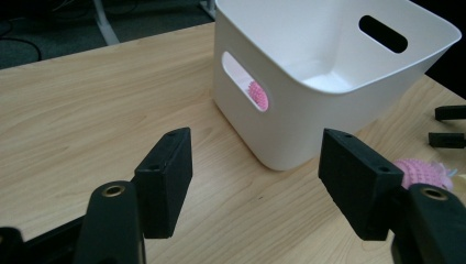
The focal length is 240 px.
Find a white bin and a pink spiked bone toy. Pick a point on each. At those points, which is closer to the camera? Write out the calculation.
White bin: pixel (293, 45), depth ≈ 40.0 cm
Pink spiked bone toy: pixel (431, 173), depth ≈ 26.2 cm
Comparison: 26.2 < 40.0
Answer: pink spiked bone toy
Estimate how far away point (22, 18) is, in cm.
140.8
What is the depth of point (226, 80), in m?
0.280
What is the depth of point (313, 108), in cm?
19.9
